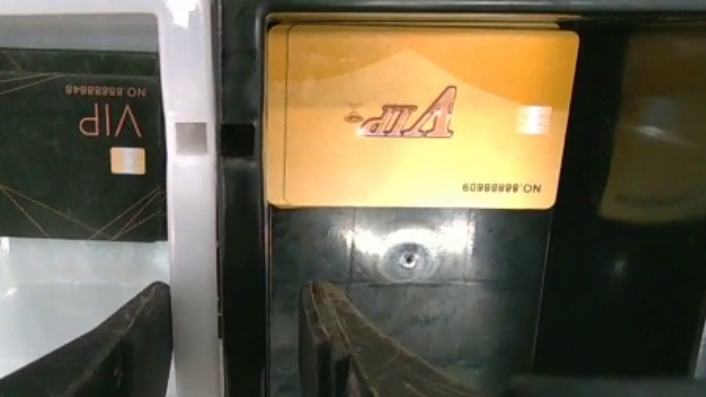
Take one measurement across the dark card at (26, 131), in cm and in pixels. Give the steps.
Physical span ≈ 6.0 cm
Edges: (23, 236), (29, 52)
Span in pixels = √((29 - 23)² + (236 - 52)²) = 184 px
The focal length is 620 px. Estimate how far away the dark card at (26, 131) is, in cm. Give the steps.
Depth = focal length · physical span / span in pixels = 620 · 6.0 / 184 = 20.2 cm
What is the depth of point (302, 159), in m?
0.19
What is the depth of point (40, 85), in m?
0.19
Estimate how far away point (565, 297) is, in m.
0.20
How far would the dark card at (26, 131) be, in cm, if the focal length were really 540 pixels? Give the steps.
Depth = focal length · physical span / span in pixels = 540 · 6.0 / 184 = 17.6 cm
